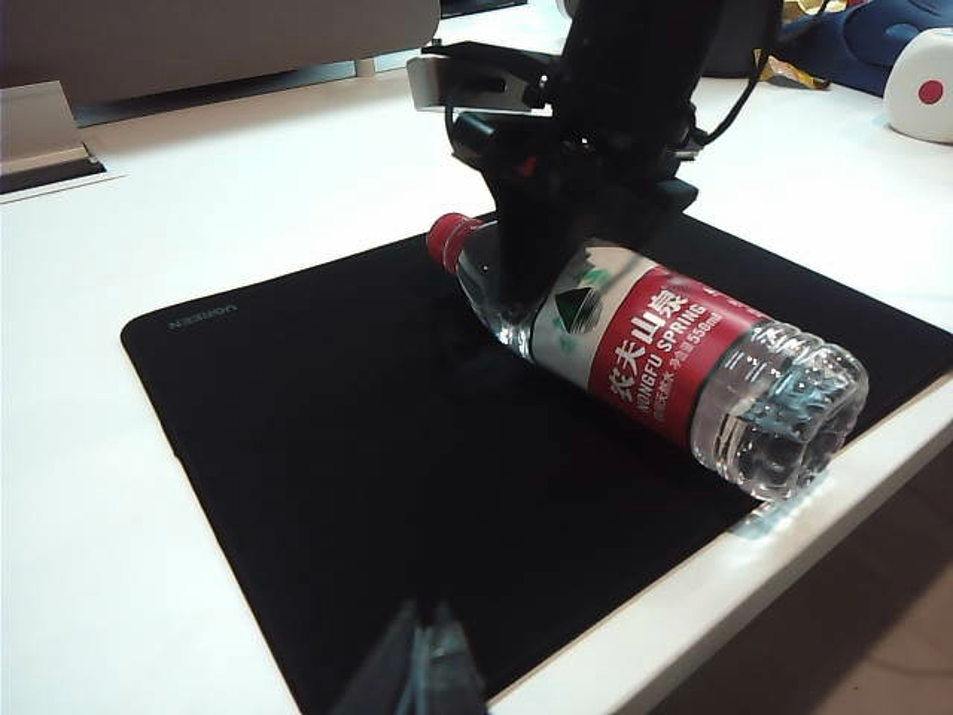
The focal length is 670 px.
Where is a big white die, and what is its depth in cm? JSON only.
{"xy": [918, 96], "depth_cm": 59.7}
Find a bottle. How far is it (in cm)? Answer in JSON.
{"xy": [763, 398], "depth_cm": 23.3}
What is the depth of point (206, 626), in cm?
22.9
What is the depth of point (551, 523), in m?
0.259
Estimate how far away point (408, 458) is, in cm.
28.7
